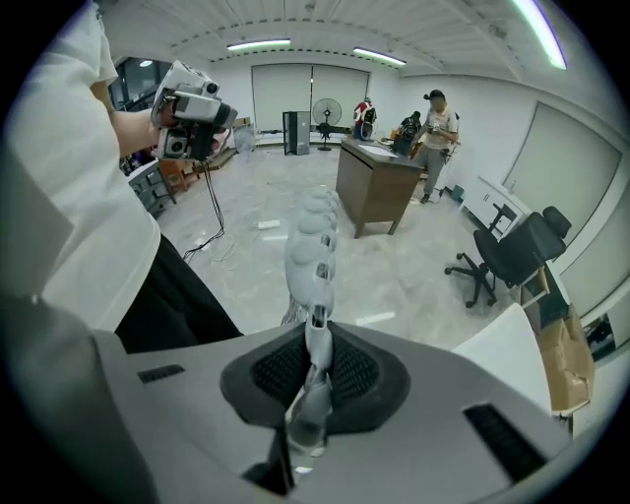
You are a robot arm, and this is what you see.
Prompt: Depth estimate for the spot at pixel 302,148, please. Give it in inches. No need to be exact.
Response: 128 in

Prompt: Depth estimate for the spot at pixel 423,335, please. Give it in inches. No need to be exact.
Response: 34 in

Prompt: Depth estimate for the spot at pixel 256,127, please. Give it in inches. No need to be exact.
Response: 146 in

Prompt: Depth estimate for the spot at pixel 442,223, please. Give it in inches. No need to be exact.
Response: 69 in

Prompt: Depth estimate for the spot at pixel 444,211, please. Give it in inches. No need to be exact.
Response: 80 in

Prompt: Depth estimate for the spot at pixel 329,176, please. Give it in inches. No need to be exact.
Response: 96 in

